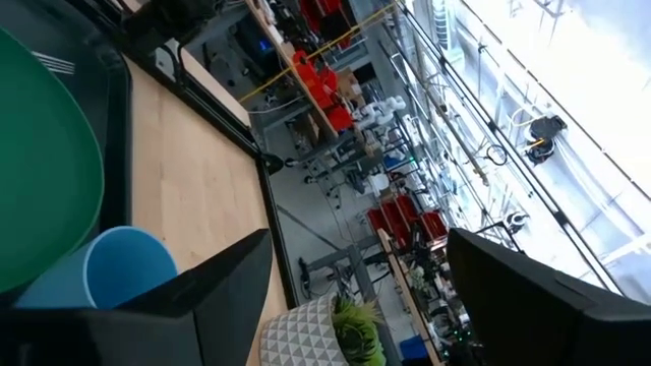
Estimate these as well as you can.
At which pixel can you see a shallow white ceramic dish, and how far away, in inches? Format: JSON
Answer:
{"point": null, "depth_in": null}
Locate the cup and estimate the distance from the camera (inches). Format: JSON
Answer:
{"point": [122, 270], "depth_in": 10.3}
